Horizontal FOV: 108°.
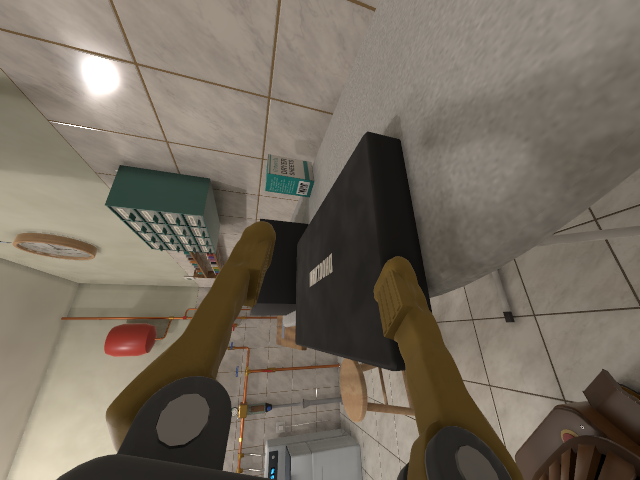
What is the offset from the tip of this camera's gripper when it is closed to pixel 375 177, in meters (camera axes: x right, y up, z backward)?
(0.043, 0.066, -0.060)

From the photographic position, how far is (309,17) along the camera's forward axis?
38.2cm

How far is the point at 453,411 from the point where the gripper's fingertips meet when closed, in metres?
0.085

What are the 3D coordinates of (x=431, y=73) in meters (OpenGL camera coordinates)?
(0.091, 0.136, -0.189)

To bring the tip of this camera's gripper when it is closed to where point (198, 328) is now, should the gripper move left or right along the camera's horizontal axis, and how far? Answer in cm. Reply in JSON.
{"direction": "left", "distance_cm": 3.9}

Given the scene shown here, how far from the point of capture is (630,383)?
2.039ft

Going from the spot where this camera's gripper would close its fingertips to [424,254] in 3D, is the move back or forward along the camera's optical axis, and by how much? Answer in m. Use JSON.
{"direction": "forward", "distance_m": 0.043}

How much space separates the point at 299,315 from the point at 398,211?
295 mm

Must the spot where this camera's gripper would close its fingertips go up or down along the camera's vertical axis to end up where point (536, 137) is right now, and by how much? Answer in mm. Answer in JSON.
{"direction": "up", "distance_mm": 63}

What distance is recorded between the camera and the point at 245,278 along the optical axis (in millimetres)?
93

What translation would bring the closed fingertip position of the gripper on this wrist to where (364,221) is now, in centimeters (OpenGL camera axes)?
(3.5, 2.9, -6.8)

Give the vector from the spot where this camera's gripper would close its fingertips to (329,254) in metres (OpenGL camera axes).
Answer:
(0.007, -0.005, -0.151)

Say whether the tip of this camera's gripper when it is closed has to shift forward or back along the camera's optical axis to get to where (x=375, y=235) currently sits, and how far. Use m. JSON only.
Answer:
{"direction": "forward", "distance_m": 0.047}

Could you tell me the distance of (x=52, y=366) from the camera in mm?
1878

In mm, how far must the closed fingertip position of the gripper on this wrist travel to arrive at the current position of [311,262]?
235

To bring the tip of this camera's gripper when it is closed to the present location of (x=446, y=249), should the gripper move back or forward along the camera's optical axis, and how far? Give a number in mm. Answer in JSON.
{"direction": "forward", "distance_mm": 23}

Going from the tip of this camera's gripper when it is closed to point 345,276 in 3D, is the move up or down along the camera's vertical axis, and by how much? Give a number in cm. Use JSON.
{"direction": "down", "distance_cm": 2.4}

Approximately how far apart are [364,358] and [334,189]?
19.1 cm

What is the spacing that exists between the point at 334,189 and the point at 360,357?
19.0cm

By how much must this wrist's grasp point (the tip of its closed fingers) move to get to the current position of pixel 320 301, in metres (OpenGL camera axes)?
(-0.004, -0.068, -0.169)
